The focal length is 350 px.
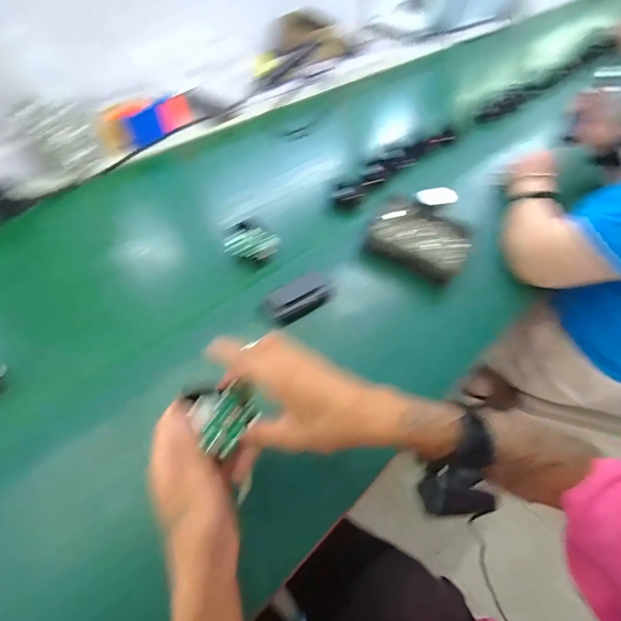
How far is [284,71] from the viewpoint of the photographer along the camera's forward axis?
86.7 cm

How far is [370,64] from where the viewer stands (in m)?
1.34

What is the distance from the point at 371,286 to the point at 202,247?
0.67m

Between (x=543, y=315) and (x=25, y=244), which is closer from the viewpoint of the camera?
(x=543, y=315)

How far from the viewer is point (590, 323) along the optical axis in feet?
2.01

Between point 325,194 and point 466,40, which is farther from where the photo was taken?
point 466,40

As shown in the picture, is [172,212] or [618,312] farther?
[172,212]

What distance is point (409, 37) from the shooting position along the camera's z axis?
1.22 m

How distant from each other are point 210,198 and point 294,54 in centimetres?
44.3

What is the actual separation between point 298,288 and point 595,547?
37.6cm

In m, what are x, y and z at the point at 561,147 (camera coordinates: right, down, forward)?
(0.569, -0.373, 0.799)

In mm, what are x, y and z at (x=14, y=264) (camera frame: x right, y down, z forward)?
(-703, -110, 794)

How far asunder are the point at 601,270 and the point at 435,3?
1111 millimetres

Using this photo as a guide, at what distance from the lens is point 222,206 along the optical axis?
106.0 cm

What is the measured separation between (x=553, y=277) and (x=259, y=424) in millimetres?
528

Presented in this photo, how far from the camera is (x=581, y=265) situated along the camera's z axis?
52.0cm

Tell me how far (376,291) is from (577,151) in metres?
0.56

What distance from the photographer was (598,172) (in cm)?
74.9

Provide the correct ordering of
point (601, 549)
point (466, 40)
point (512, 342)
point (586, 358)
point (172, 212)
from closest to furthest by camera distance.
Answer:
point (601, 549), point (586, 358), point (512, 342), point (172, 212), point (466, 40)

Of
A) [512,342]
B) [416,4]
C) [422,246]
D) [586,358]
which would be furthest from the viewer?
[416,4]

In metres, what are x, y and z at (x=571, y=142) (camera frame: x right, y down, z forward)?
(0.572, -0.372, 0.776)

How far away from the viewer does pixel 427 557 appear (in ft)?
1.91

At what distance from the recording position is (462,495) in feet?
0.96
